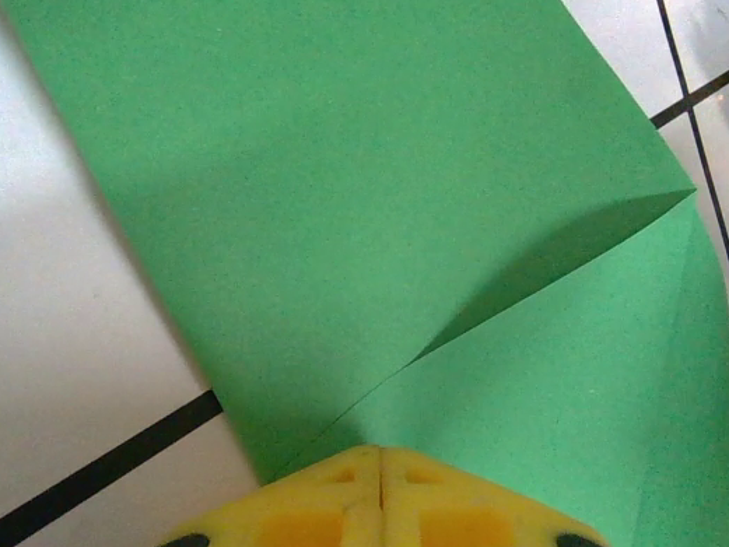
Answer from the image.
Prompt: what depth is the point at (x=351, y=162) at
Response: approx. 9.6 centimetres

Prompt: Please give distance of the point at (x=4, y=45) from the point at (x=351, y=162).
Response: approx. 5.2 centimetres

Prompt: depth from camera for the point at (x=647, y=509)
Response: approx. 12.7 centimetres

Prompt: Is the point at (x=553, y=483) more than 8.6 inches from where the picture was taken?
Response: no

